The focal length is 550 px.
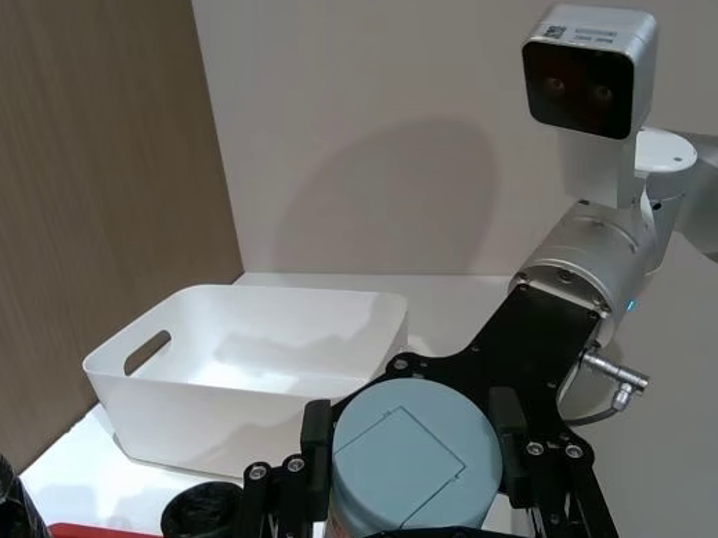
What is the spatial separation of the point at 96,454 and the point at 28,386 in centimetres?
10.0

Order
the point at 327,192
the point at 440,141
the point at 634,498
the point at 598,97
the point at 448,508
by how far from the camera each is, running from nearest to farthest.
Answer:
the point at 448,508 → the point at 598,97 → the point at 440,141 → the point at 327,192 → the point at 634,498

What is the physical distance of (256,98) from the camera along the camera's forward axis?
0.856 meters

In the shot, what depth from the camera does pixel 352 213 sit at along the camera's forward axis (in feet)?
2.937

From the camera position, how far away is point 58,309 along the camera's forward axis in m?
0.627

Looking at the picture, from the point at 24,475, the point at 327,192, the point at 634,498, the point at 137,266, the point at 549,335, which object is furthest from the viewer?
the point at 634,498

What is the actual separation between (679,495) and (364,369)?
0.748m

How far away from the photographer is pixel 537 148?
2.548ft

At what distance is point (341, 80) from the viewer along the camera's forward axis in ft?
2.644

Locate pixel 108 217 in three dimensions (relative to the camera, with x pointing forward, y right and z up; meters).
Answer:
(0.689, -0.310, 0.064)

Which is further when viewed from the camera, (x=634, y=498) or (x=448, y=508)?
(x=634, y=498)

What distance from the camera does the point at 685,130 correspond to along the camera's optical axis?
0.720m

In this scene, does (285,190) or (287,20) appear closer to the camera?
(287,20)

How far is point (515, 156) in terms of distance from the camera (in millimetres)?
790

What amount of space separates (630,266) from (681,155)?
8.9 cm

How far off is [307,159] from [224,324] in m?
0.312

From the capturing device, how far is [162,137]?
0.774 metres

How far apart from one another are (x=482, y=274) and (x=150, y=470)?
1.816ft

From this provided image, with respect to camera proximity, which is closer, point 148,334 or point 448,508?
point 448,508

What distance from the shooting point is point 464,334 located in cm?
75.0

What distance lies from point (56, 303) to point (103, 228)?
0.355ft

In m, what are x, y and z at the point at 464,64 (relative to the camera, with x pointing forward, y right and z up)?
(0.750, 0.149, 0.291)

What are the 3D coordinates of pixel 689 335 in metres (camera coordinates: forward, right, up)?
(0.870, 0.545, -0.110)
